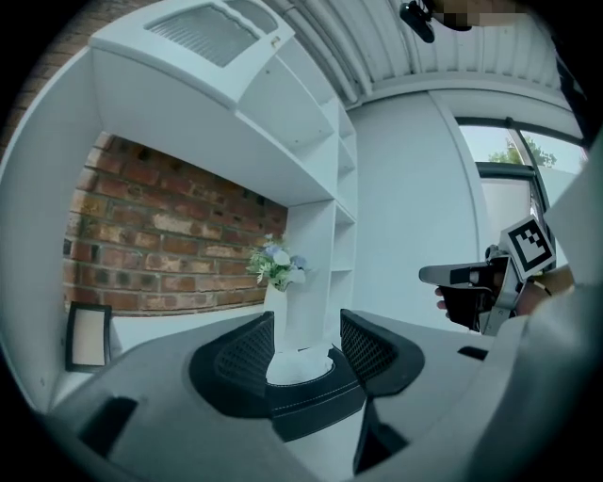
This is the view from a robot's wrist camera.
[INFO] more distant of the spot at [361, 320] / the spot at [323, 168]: The spot at [323, 168]
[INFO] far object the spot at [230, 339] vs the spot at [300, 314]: The spot at [300, 314]
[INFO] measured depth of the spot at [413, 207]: 764 millimeters
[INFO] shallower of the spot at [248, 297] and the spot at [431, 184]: The spot at [248, 297]
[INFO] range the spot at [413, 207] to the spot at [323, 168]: 663 millimeters
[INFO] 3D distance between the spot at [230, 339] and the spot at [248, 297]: 541 millimeters
